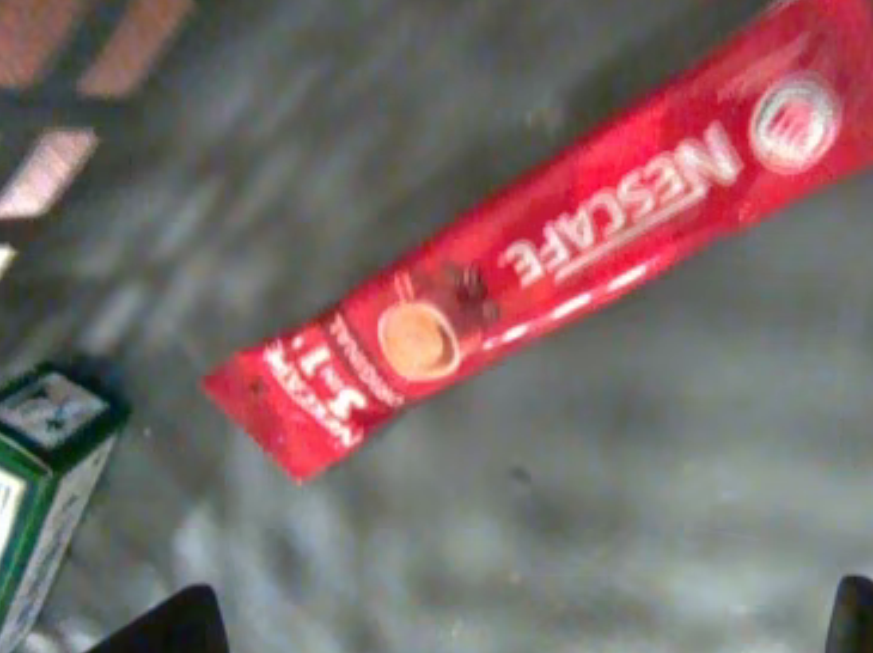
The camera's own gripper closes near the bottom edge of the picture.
hand lateral shift for the red stick pack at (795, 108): right 1.8 in
L/R offset from the jaws to the green box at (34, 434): left 4.5 in
EE-frame vertical error the red stick pack: up 2.0 in
end effector to the green box axial: 3.1 in
fingertips to the red stick pack along approach axis: 2.8 in
